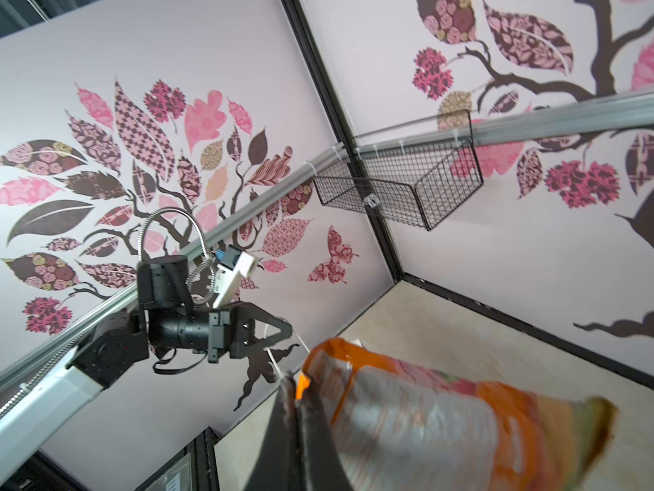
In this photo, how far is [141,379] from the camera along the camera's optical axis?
66.0 cm

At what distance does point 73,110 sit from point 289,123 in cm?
47.2

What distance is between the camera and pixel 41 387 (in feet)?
0.98

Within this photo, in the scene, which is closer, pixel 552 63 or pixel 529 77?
pixel 552 63

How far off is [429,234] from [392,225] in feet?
0.45

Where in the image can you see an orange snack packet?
[424, 424]

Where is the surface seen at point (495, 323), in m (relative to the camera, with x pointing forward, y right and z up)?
(0.683, 0.377, -0.164)

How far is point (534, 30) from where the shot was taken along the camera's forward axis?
38.4cm

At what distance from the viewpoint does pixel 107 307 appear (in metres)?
0.57

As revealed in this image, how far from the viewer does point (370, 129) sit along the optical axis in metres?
0.71

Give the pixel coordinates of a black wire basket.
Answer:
(399,187)

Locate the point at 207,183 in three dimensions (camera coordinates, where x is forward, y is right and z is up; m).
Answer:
(0.645, -0.299, 0.144)

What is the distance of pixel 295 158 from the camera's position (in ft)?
2.44

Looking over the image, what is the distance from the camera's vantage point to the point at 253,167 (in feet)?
2.27

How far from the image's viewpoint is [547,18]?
370 mm

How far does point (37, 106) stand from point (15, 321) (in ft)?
1.37

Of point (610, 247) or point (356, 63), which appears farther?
point (356, 63)

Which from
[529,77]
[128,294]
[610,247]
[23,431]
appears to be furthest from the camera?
[128,294]

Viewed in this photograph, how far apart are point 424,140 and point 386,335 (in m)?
0.48
